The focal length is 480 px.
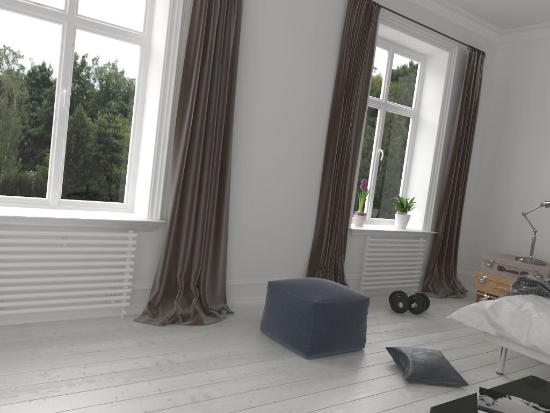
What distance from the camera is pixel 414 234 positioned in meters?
5.05

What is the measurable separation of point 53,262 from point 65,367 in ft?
2.42

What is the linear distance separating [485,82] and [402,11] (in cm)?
161

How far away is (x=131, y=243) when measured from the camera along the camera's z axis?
3188 millimetres

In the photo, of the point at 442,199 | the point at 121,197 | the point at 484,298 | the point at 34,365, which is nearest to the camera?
the point at 34,365

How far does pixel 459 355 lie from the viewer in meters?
3.37

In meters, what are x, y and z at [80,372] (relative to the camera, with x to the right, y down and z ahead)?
(-0.98, 0.84, 2.40)

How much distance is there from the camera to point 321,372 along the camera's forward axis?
9.08ft

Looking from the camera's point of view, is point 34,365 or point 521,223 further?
point 521,223

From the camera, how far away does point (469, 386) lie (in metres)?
2.84

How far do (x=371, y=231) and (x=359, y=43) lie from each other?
5.72ft

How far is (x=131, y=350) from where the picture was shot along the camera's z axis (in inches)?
108

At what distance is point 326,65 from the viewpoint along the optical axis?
4.10m

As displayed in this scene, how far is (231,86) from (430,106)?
2.73 metres

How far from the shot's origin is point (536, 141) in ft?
16.8

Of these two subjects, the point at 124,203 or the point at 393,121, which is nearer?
the point at 124,203

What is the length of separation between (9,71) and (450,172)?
13.9 ft

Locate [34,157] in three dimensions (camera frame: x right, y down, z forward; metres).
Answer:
(-1.61, -0.33, 3.20)

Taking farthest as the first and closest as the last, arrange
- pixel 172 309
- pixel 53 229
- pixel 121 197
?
pixel 121 197 → pixel 172 309 → pixel 53 229

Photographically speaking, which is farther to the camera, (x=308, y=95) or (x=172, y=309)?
(x=308, y=95)

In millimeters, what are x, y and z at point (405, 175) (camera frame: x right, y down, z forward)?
(1484, -358, 5426)

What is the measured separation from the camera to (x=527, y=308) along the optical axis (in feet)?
9.58

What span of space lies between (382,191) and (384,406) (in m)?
3.12
